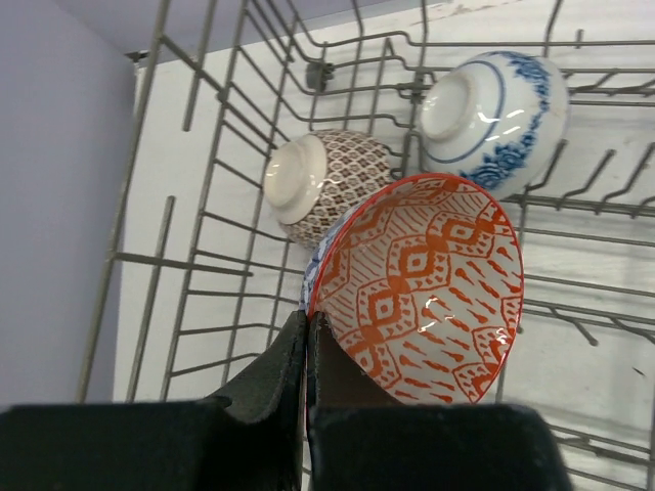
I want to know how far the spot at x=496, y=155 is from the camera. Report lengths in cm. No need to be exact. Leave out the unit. 27
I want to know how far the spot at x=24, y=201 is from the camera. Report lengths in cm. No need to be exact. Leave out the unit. 41
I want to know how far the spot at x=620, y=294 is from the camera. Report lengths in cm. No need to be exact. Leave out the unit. 32
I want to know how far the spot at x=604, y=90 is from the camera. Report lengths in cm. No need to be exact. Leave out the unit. 33
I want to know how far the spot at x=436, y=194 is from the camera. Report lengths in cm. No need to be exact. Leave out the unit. 19
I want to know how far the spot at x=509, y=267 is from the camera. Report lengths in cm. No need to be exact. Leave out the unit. 20
